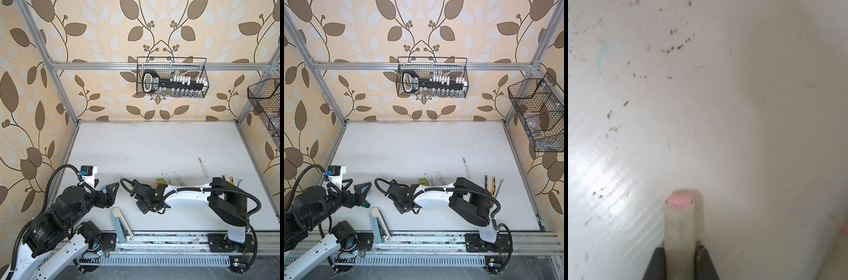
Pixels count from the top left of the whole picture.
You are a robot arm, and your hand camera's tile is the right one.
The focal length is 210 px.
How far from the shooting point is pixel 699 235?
9.8 centimetres

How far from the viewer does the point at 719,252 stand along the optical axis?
0.328 ft

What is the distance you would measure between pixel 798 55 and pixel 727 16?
36 mm

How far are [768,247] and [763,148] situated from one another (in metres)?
0.045

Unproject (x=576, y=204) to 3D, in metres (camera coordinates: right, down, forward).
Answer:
(-0.061, 0.028, 0.087)

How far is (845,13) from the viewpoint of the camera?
10.2 centimetres

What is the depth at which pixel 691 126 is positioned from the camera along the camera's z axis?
0.308 feet

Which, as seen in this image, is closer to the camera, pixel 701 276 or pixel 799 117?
pixel 701 276

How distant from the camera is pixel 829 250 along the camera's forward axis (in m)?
0.106

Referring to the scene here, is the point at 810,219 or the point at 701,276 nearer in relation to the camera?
the point at 701,276

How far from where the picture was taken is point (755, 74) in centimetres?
9.7

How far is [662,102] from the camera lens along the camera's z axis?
0.091m

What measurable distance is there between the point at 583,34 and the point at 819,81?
0.355 feet

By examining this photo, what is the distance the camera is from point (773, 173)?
0.329ft

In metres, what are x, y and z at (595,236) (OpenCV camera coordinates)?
(-0.053, 0.043, 0.090)
